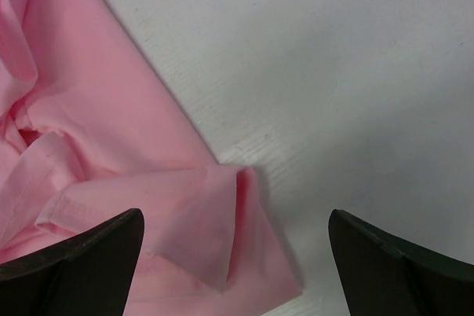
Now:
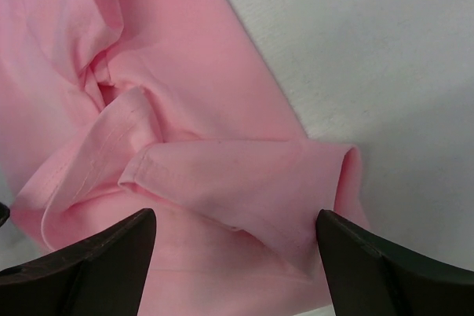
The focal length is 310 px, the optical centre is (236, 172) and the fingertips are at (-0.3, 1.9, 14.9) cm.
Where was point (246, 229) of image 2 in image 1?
[160, 254]
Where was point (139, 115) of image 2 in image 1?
[56, 159]
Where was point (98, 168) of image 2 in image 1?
[19, 213]
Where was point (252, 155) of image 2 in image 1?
[160, 187]
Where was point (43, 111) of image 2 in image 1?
out of view
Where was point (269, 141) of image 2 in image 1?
[177, 172]
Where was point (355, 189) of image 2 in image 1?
[254, 204]
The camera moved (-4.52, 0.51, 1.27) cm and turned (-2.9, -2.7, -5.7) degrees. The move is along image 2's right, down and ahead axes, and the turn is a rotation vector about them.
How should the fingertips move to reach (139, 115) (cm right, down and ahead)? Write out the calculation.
Match in image 1: (56, 159)
Lens distortion: small
Without the rotation = (56, 159) rotated by (2.9, 2.7, 5.7) degrees = (77, 127)
Disparity in x = 77 - 139 = -62 px
Pixels from centre = 77 - 236 = -159 px
Depth = (focal length * move right - pixels from centre * move ahead) / disparity = (310 * (-4.52) - (-159) * 1.27) / (-62) = (-1401.2 - (-201.93)) / (-62) = -1199.27 / (-62) = 19.3 cm
Right of the camera = (x - centre x) * depth / focal length = (139 - 236) * 19.3 / 310 = -6.0 cm
Down from the camera = (y - centre y) * depth / focal length = (115 - 172) * 19.3 / 310 = -3.5 cm
From the fingertips = (right, down, depth) - fingertips = (-6.0, -3.5, 19.3) - (-0.3, 1.9, 14.9) = (-5.7, -5.4, 4.4) cm
Between the fingers? no
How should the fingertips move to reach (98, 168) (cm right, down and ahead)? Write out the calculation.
Match in image 1: (19, 213)
Lens distortion: small
Without the rotation = (19, 213) rotated by (2.9, 2.7, 5.7) degrees = (39, 176)
Disparity in x = 39 - 98 = -59 px
Pixels from centre = 39 - 236 = -197 px
Depth = (focal length * move right - pixels from centre * move ahead) / disparity = (310 * (-4.52) - (-197) * 1.27) / (-59) = (-1401.2 - (-250.19)) / (-59) = -1151.01 / (-59) = 19.5 cm
Right of the camera = (x - centre x) * depth / focal length = (98 - 236) * 19.5 / 310 = -8.7 cm
Down from the camera = (y - centre y) * depth / focal length = (168 - 172) * 19.5 / 310 = -0.3 cm
From the fingertips = (right, down, depth) - fingertips = (-8.7, -0.3, 19.5) - (-0.3, 1.9, 14.9) = (-8.4, -2.2, 4.6) cm
Between the fingers? no
